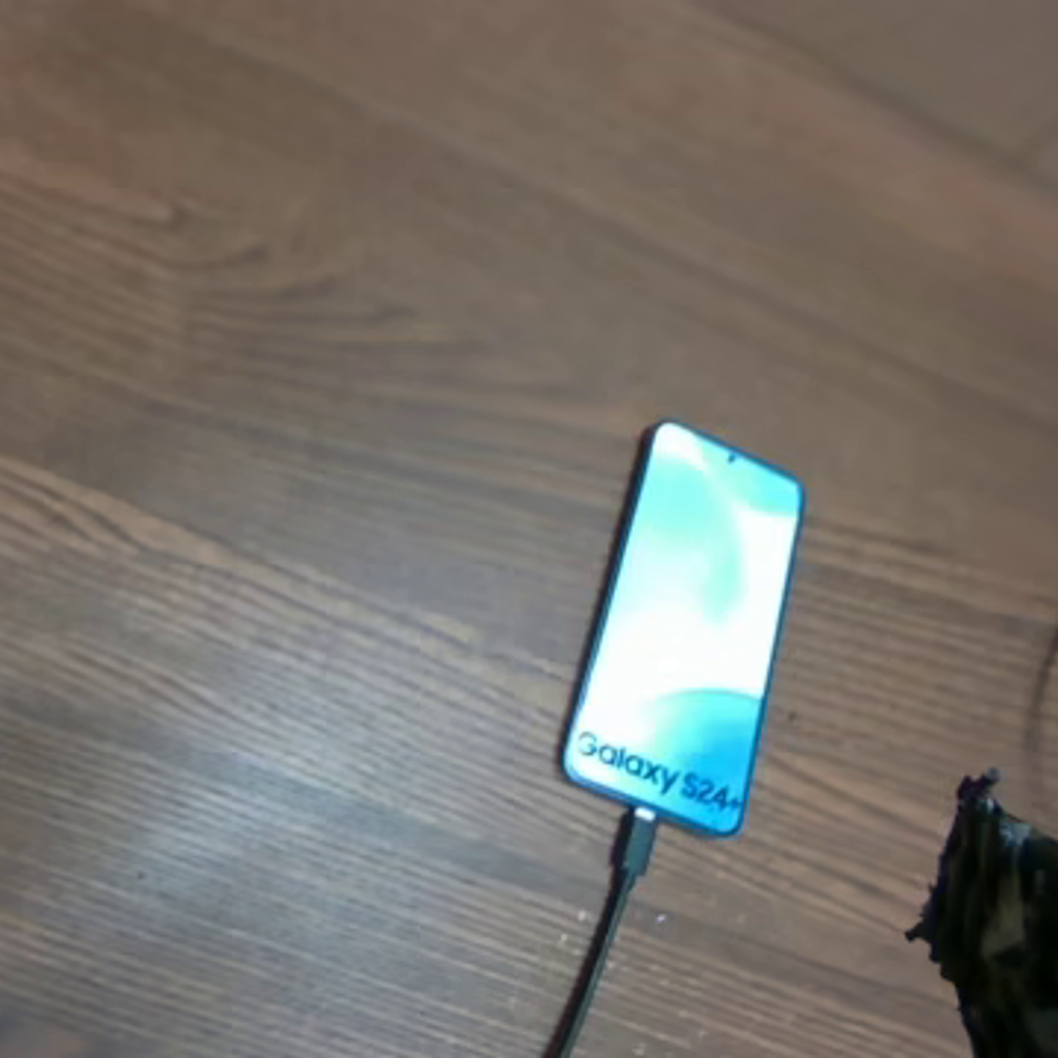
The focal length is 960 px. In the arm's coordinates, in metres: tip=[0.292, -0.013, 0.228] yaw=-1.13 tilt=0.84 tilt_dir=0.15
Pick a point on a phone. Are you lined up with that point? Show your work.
Phone: at (686, 642)
Going straight down, the gripper lands at: (196, 867)
Gap right in the picture ~ 0.181 m
Gap up in the picture ~ 0.085 m
Picture right, in the arm's axes = (cos(yaw), sin(yaw)) = (cos(-1.13), sin(-1.13)) = (0.427, -0.904)
Picture up, in the arm's axes = (-sin(yaw), cos(yaw)) = (0.904, 0.427)
Move = gap right * picture right + gap up * picture up = 0.181 * (0.427, -0.904) + 0.085 * (0.904, 0.427) = (0.154, -0.127) m
New position = tip + move = (0.292, -0.013) + (0.154, -0.127) = (0.446, -0.140) m
Distance to move = sqrt(0.154**2 + (-0.127)**2) = 0.200 m
Lined up (within 0.02 m)? 0.200 >= 0.02, so no
